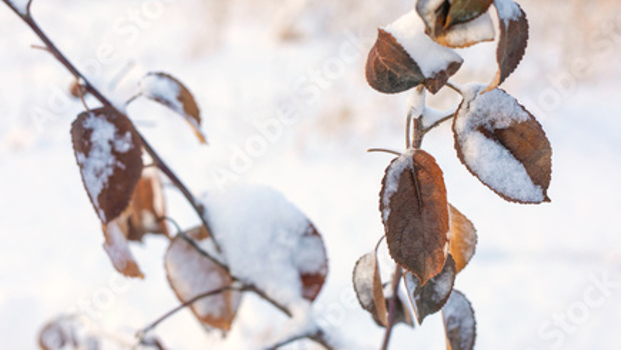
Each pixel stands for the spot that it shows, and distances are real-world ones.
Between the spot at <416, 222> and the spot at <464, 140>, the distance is 1.7 in.
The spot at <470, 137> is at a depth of 11.8 in.
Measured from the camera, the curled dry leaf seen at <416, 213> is 11.9 in away.
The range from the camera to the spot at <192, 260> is 17.8 in.
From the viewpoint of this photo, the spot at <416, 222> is 11.9 in away.
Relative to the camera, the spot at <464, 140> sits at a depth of 11.7 in.
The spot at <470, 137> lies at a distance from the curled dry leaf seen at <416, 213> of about 1.7 in.
